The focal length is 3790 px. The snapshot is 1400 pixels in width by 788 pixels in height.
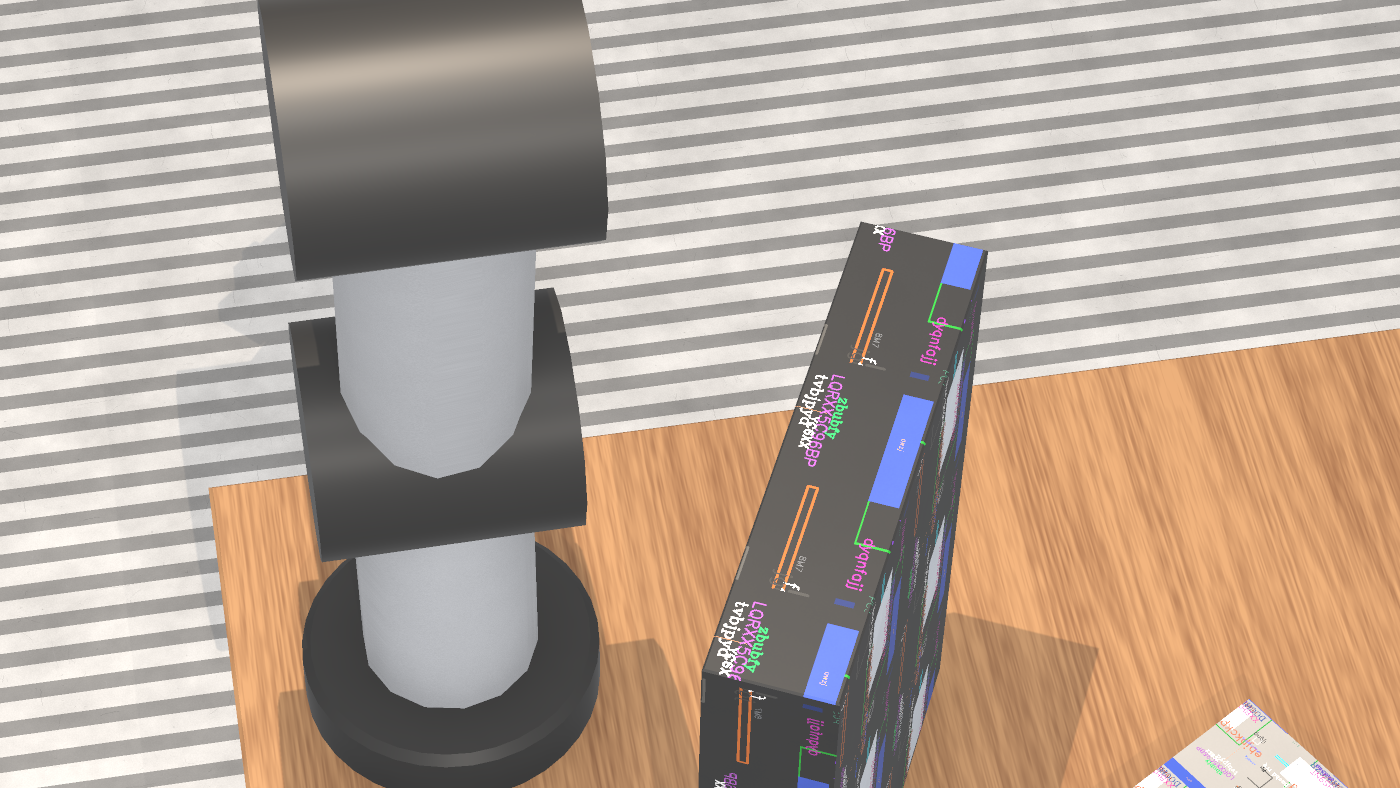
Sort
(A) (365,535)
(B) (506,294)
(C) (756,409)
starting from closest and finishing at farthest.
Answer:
1. (B) (506,294)
2. (A) (365,535)
3. (C) (756,409)

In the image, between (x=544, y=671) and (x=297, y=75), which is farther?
(x=544, y=671)

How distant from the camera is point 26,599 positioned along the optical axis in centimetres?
262.8

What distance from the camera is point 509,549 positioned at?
1.599 meters

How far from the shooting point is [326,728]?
5.519 ft

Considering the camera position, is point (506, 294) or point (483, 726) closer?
point (506, 294)

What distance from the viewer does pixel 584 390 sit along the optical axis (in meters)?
2.748

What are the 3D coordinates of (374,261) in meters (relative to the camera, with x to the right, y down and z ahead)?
(-0.113, -0.046, 1.320)

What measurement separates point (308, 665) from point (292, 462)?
1029 mm

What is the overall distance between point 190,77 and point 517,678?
4.410 feet

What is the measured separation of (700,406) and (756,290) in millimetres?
117

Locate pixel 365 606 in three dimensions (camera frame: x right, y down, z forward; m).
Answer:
(-0.145, 0.092, 1.643)

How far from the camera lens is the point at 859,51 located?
2.959 m

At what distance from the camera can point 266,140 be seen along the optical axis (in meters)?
2.893

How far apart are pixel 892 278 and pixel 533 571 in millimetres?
251

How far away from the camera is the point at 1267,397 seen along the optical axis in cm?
182.8

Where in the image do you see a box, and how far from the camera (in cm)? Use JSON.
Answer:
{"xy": [852, 535], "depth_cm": 140.7}

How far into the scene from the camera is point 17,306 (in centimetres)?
278.9
